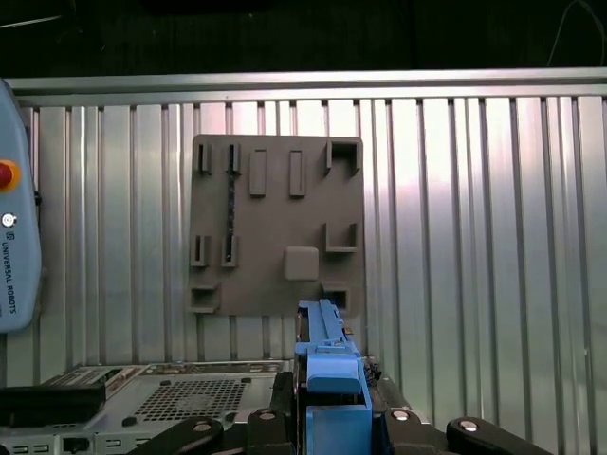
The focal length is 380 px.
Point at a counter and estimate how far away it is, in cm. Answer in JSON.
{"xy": [455, 238], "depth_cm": 46.2}
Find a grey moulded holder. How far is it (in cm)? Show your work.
Location: (275, 218)
Endpoints: (275, 136), (275, 315)
Apparent span = 315 − 136 = 179 px
True span ≈ 21.4 cm
Distance = focal length × true span ÷ apparent span = 380 × 21.4 ÷ 179 = 45.4 cm
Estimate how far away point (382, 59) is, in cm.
128.1
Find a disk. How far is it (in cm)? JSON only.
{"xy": [328, 354], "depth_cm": 13.8}
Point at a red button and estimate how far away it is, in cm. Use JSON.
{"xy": [7, 175], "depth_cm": 40.3}
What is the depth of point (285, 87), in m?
0.467
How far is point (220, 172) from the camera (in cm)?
44.9
